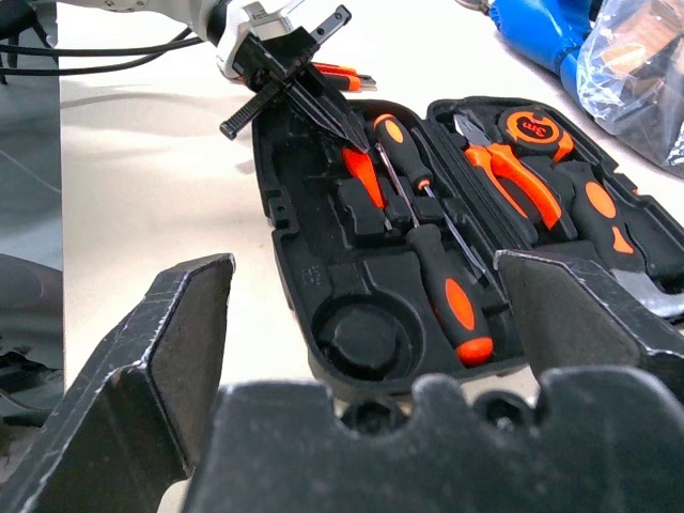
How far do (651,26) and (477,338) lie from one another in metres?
0.351

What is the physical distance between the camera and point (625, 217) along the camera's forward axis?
0.283 metres

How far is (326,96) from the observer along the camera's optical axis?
11.12 inches

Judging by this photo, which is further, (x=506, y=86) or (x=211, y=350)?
(x=506, y=86)

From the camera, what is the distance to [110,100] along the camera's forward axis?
0.330 m

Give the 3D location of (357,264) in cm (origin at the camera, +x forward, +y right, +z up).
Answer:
(23.7, 1.1, -0.5)

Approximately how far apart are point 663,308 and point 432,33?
412 mm

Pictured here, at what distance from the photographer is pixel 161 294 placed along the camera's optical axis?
0.070 meters

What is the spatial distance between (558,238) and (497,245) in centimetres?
5.3

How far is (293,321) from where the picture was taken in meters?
0.231

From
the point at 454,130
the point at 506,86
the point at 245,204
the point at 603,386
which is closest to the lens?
the point at 603,386

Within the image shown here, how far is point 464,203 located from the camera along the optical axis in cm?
27.3

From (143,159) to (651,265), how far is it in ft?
1.107

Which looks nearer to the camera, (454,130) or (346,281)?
(346,281)

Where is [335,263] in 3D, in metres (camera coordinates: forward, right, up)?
(0.243, -0.002, -0.005)

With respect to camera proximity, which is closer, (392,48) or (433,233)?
(433,233)

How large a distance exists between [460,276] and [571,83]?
0.299m

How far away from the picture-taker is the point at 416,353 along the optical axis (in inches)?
8.13

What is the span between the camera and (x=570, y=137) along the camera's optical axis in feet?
1.110

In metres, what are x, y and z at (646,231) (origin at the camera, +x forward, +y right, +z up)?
(0.277, 0.203, 0.015)

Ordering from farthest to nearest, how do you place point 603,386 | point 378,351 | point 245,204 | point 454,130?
point 454,130, point 245,204, point 378,351, point 603,386

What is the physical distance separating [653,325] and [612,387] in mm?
18

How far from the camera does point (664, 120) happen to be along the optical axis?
358mm
